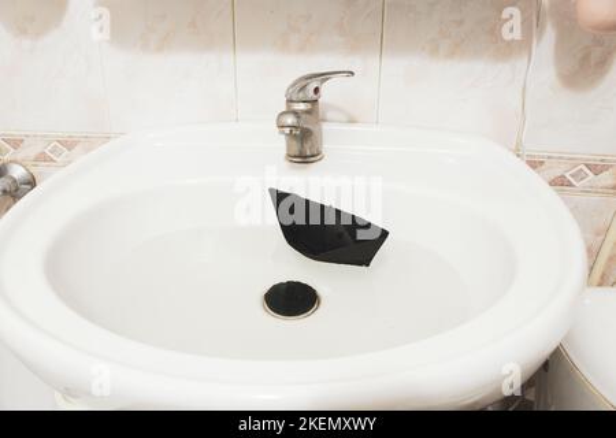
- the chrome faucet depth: 0.994 meters.
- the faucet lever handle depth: 0.988 meters.
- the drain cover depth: 0.949 meters.
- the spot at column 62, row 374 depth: 0.718 meters.
